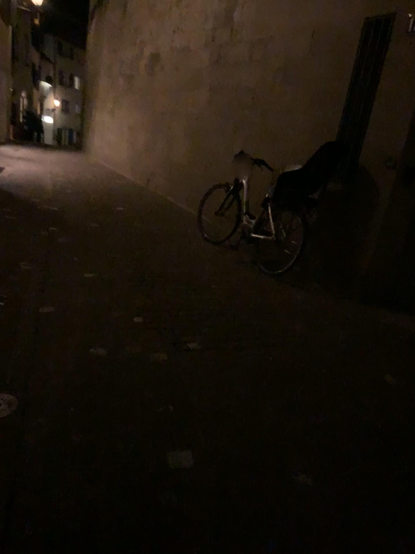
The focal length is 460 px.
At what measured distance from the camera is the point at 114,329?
3.02m

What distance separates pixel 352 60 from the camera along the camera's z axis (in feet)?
13.9

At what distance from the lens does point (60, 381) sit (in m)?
2.38

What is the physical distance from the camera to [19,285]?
3504 millimetres

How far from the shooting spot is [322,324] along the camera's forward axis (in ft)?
11.3

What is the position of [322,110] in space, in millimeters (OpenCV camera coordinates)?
(1141, -1586, 4551)

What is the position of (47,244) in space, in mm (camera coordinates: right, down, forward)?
(-1572, -260, 4543)

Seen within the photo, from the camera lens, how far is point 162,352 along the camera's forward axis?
280cm

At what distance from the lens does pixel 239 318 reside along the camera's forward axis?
11.1 ft

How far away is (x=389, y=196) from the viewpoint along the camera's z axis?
12.4 ft

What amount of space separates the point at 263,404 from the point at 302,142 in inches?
127

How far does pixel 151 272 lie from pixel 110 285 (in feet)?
1.65

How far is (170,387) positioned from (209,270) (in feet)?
6.58

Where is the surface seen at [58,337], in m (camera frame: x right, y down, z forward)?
(-0.91, 0.41, 2.81)

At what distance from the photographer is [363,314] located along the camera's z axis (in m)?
3.75

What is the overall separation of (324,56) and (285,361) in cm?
312
